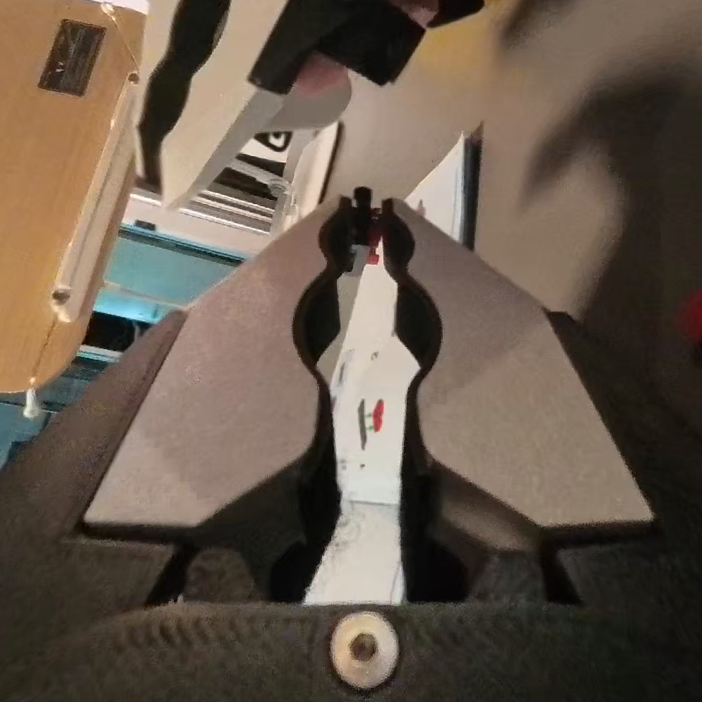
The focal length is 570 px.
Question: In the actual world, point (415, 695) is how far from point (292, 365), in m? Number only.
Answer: 0.046

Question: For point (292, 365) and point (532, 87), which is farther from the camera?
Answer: point (532, 87)

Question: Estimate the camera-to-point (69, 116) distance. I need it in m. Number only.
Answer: 0.465

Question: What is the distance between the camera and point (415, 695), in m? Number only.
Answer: 0.053

